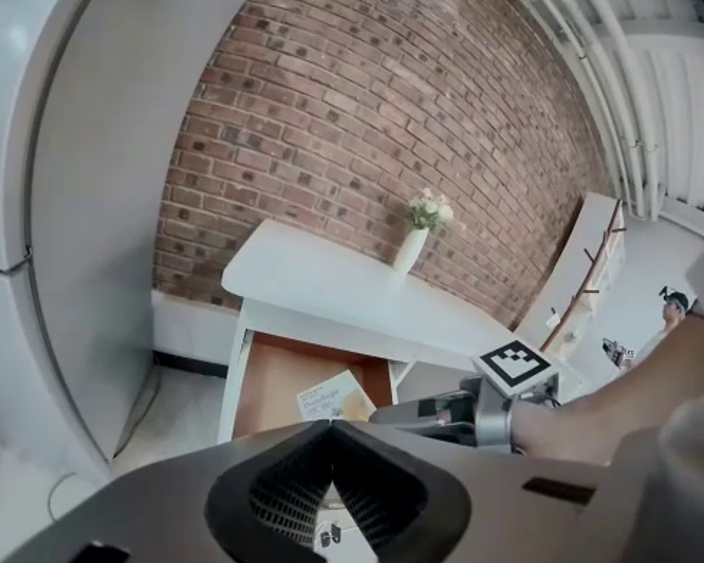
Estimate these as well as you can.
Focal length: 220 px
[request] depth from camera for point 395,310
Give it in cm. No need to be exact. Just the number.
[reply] 36
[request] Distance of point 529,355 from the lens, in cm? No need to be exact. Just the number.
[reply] 17
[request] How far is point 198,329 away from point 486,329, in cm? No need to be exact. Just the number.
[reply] 111
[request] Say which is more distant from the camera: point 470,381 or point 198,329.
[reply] point 198,329
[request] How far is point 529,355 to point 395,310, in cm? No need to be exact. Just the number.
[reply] 22
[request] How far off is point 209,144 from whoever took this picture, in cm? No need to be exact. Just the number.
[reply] 57
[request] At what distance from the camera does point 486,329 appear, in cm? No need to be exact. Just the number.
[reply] 72
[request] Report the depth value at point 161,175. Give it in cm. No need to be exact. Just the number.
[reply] 48
